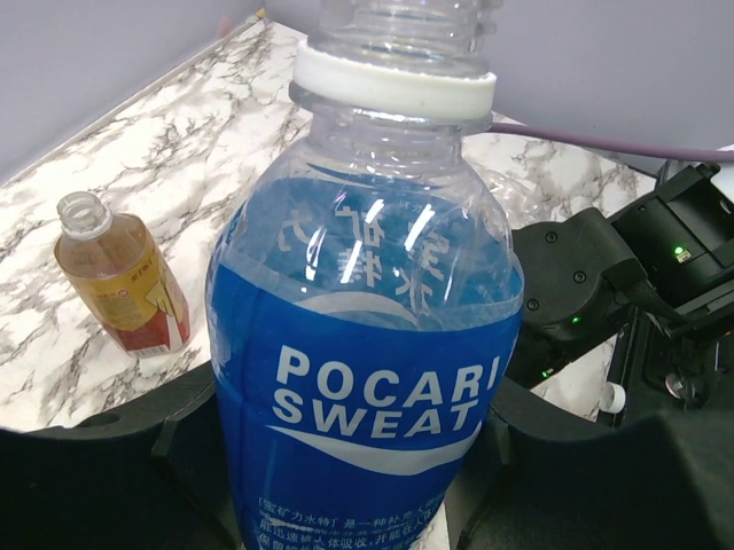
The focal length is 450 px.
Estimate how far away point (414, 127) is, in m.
0.066
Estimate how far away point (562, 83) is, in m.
0.680
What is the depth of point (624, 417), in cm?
45.1
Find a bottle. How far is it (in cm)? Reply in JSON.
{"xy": [110, 260], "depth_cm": 32.0}
